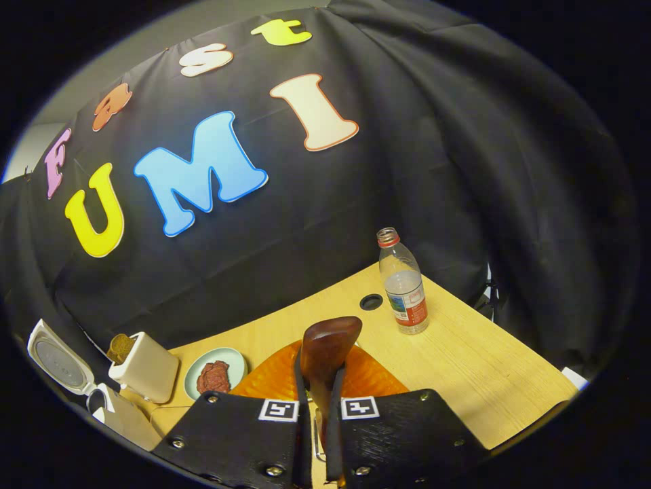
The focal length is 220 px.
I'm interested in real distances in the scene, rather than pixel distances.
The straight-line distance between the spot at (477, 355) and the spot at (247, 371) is 17.1 in.
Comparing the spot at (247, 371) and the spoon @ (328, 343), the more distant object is the spot at (247, 371).
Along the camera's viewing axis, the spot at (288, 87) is 18.3 in out.
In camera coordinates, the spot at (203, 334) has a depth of 23.6 in.
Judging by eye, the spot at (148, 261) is 19.8 in from the camera.
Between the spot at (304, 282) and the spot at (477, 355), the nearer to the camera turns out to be the spot at (477, 355).
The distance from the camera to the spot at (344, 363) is 3.8 in.
